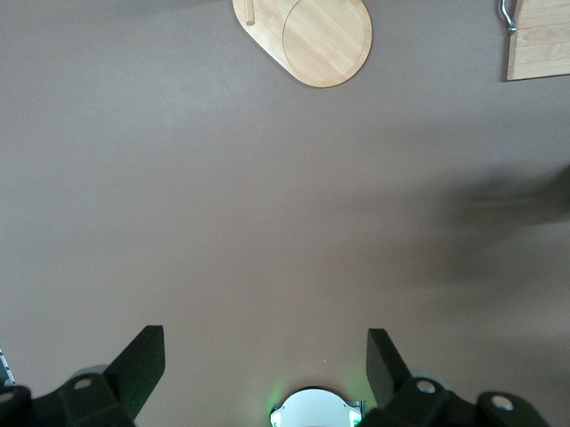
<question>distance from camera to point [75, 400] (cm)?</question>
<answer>Roughly 9.8 cm.</answer>
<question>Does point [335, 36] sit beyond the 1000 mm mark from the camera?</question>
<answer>No.</answer>
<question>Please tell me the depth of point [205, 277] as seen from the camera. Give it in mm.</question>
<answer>Roughly 636 mm.</answer>
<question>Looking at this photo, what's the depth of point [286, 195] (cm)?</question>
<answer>Roughly 58.0 cm.</answer>
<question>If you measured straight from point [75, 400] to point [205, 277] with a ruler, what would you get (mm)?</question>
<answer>Roughly 550 mm.</answer>
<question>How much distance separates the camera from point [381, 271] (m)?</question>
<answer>Roughly 0.612 m.</answer>
